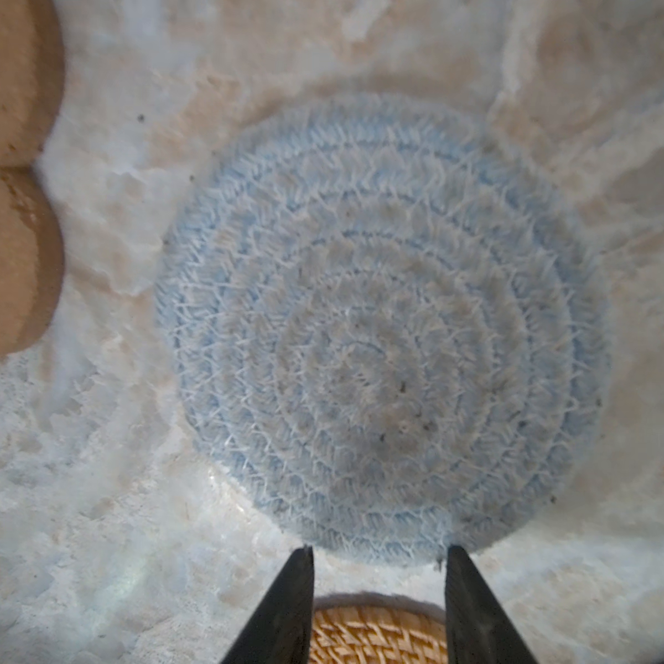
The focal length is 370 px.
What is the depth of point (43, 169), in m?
0.10
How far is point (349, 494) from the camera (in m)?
0.11
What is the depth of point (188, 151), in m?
0.09
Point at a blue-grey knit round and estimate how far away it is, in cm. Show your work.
Location: (380, 296)
Endpoints: (180, 389), (596, 267)
Apparent size = √((596 - 180)² + (389 - 267)²) = 434 px
Real size ≈ 11.2 cm
Distance = focal length × real size / apparent size = 370 × 11.2 / 434 = 9.5 cm
